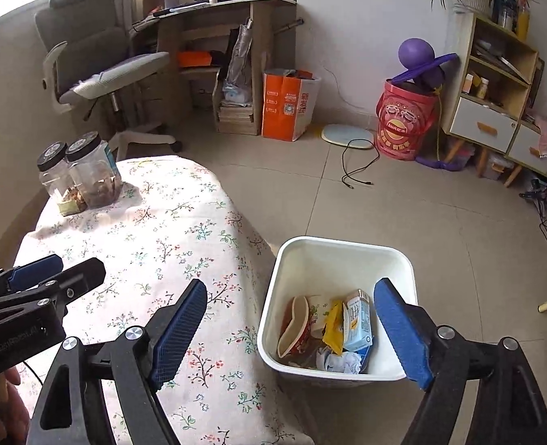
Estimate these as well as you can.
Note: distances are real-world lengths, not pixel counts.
The point at 164,142 and the point at 227,151 sit about 33.4cm from each other.
The estimated distance from the point at 215,50 to the point at 279,232 is 119.3cm.
Comparing the point at 414,187 and the point at 279,232, the more distant object is the point at 414,187.
